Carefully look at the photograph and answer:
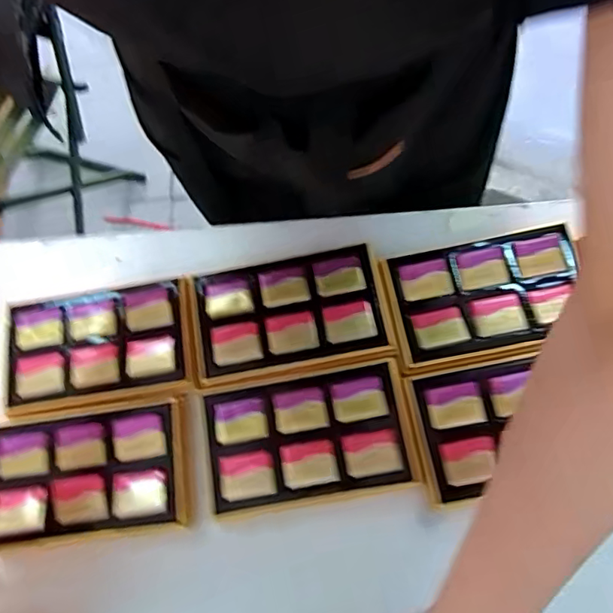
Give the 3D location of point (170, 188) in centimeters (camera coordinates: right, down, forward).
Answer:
(-36.7, -31.8, 143.1)

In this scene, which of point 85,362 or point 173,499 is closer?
point 173,499

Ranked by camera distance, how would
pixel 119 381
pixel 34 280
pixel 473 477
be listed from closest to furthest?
pixel 473 477 < pixel 119 381 < pixel 34 280

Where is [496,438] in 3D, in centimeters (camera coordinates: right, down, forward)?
(14.8, 10.2, 41.5)

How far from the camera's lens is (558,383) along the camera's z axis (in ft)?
0.840

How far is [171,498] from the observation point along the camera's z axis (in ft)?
1.373

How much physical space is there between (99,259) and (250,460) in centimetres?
25.7

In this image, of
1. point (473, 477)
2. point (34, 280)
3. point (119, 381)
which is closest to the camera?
point (473, 477)

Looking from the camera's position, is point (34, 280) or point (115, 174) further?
point (115, 174)

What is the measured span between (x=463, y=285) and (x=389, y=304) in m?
0.067

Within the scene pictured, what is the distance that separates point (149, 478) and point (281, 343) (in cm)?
16.2

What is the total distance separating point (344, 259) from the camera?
472 millimetres

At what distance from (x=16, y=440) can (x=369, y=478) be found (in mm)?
291

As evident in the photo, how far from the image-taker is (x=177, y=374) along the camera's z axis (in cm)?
45.0

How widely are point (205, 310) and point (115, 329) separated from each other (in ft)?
0.267

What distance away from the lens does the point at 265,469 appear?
419 mm

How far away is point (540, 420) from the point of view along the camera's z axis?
10.38 inches

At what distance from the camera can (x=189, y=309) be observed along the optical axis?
47.0 centimetres

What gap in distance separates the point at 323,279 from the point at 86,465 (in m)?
0.249

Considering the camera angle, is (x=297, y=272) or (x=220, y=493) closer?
(x=220, y=493)

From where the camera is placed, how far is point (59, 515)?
1.383ft

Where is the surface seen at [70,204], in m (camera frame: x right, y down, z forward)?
(-0.544, -0.236, 1.222)

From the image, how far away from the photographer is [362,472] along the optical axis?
0.414 meters
